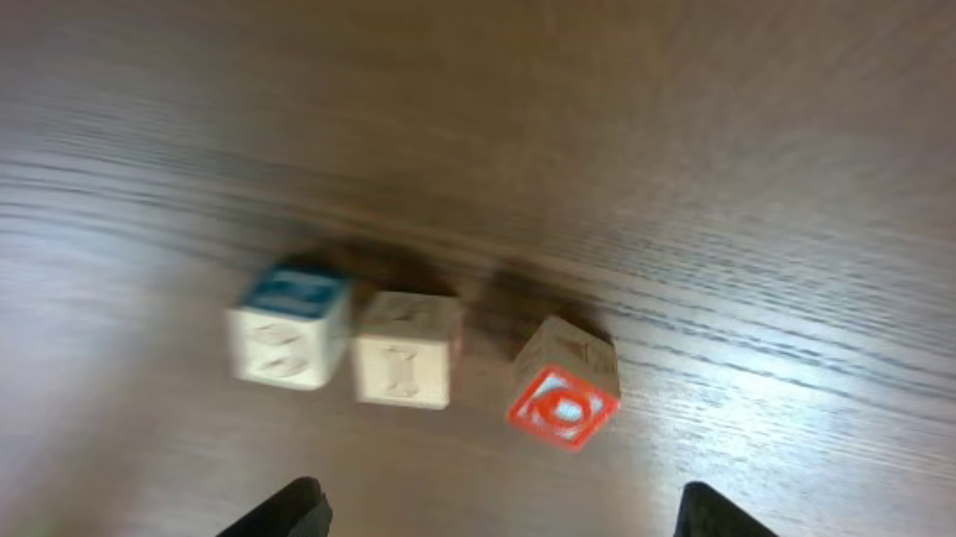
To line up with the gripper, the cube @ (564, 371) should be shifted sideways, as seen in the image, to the left.
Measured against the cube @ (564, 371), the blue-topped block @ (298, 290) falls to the left in the image.
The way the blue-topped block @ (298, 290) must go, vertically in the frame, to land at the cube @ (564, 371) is down.
